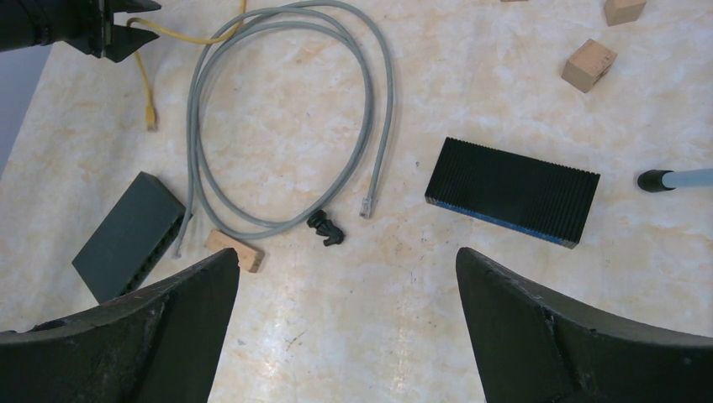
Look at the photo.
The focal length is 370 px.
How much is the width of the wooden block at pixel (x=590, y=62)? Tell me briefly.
The wooden block at pixel (x=590, y=62) measures 3.3 cm across.
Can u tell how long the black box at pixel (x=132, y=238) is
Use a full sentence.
Based on the photo, the length of the black box at pixel (x=132, y=238) is estimated at 16.5 cm.
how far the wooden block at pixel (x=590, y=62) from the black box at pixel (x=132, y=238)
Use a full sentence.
The straight-line distance between the wooden block at pixel (x=590, y=62) and the black box at pixel (x=132, y=238) is 55.5 cm.
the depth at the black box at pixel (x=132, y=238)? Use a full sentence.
Along the camera's viewing axis, the black box at pixel (x=132, y=238) is 46.7 cm out.
